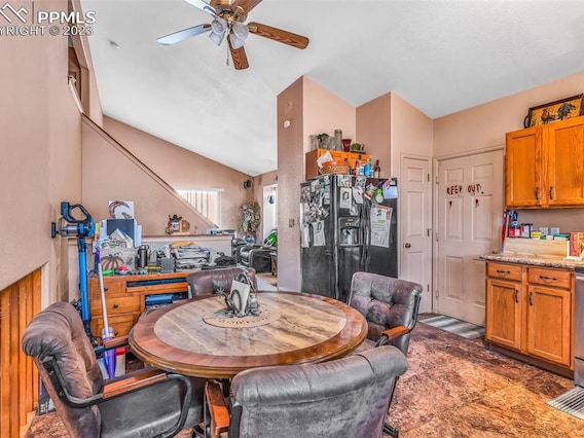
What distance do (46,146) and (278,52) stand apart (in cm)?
274

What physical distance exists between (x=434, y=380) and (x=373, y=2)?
3.28 meters

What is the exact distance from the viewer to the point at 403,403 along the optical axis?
232 cm

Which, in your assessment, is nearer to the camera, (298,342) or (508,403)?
(298,342)

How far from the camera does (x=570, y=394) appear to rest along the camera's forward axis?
2.42 metres

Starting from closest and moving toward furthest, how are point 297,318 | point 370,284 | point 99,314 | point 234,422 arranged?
point 234,422, point 297,318, point 370,284, point 99,314

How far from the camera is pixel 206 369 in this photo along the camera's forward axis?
1191 millimetres

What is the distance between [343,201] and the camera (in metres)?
3.59

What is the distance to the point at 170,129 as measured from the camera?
787cm

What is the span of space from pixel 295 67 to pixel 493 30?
2144mm

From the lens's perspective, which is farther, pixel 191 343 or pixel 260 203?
pixel 260 203

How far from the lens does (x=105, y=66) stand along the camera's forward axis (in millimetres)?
5402

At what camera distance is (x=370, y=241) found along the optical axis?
3.73 meters

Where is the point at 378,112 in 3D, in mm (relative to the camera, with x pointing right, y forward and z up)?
(1156, 4360, 1415)

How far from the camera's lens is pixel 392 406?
227 cm

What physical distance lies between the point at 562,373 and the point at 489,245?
5.09ft

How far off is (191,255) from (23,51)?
2.02 meters

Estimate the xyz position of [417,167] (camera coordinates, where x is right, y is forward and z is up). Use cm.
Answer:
(172, 447, 71)

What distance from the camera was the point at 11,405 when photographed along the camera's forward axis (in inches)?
72.3

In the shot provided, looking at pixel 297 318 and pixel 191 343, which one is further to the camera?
pixel 297 318

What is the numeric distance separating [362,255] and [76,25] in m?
3.81

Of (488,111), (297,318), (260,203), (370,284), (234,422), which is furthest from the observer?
(260,203)

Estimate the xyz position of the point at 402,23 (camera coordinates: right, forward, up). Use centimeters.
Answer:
(105, 311, 186)
